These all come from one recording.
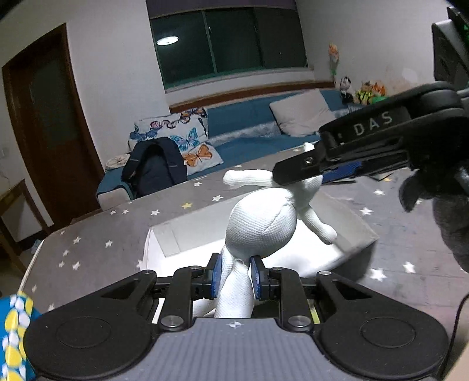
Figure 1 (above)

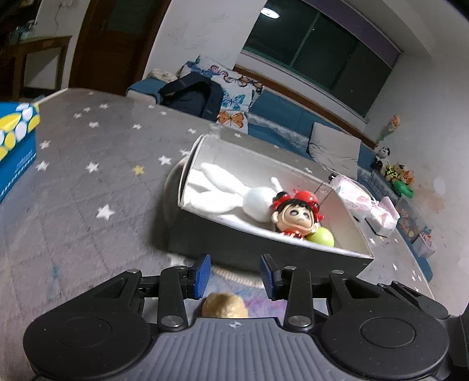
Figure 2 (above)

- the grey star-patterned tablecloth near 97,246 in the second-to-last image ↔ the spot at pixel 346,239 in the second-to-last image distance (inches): 20.6
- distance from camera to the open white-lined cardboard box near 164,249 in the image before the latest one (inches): 14.2
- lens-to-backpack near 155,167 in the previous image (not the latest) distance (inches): 50.4
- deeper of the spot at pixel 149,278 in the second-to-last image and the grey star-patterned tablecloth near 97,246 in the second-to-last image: grey star-patterned tablecloth near 97,246 in the second-to-last image
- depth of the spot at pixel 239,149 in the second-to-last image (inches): 68.7
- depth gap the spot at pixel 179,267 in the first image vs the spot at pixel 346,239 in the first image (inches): 2.0
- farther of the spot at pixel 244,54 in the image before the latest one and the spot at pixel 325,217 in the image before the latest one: spot at pixel 244,54 in the image before the latest one
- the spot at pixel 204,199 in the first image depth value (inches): 20.9
